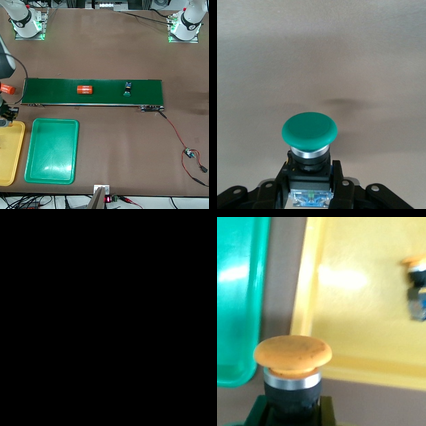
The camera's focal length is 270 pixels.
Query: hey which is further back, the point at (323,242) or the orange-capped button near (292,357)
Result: The point at (323,242)
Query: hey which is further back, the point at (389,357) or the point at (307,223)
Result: The point at (389,357)
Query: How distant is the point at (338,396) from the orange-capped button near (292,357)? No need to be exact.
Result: 0.24 m
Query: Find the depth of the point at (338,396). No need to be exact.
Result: 0.35 m
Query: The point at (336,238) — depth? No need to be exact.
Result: 0.33 m
